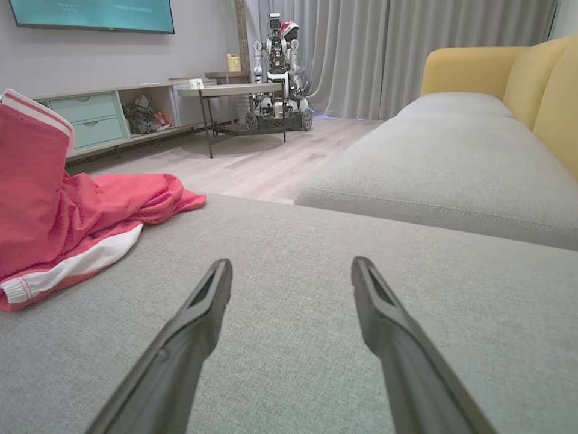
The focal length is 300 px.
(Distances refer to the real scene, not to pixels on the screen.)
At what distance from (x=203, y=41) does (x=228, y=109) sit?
67.1 cm

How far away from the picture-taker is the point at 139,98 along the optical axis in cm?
231.9

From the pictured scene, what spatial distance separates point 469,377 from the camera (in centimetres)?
17.7

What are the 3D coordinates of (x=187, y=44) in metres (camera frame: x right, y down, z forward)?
(-0.892, -1.518, 2.613)

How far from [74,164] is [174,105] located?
2.744 ft

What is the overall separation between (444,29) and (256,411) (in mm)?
3509

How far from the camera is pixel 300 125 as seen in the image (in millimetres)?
2822

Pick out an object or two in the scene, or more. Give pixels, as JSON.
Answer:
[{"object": "wall-mounted screen", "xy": [93, 15]}]

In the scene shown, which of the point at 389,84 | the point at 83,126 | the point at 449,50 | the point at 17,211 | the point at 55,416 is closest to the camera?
the point at 55,416

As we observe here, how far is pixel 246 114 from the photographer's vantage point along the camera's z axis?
114.74 inches

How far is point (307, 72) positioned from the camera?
137.75 inches

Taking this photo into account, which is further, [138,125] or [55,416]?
[138,125]

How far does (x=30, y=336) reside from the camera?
8.96 inches

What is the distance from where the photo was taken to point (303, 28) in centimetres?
331.2

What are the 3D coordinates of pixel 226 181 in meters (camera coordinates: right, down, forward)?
(-0.344, -0.196, 1.655)

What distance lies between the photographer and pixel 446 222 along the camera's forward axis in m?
0.50

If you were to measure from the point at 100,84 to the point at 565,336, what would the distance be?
2596 millimetres

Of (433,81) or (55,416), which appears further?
(433,81)
